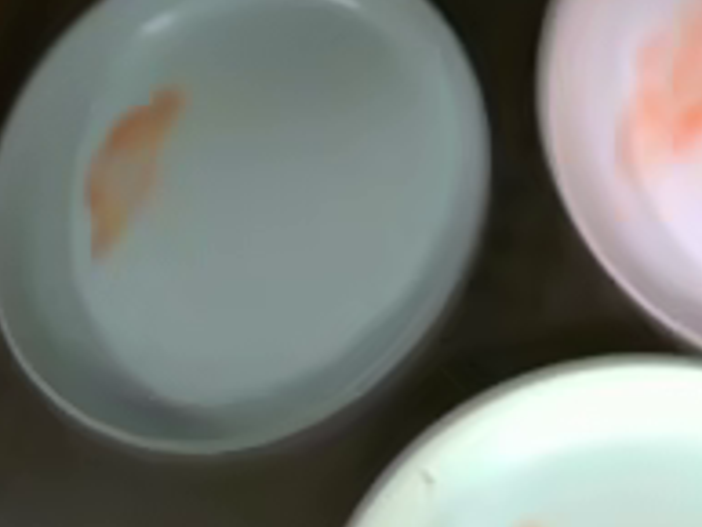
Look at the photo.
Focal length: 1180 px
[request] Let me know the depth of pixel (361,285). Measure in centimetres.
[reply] approximately 39.8 cm
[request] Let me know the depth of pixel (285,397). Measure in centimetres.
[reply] approximately 39.5 cm
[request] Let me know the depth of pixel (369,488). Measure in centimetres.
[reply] approximately 37.9 cm
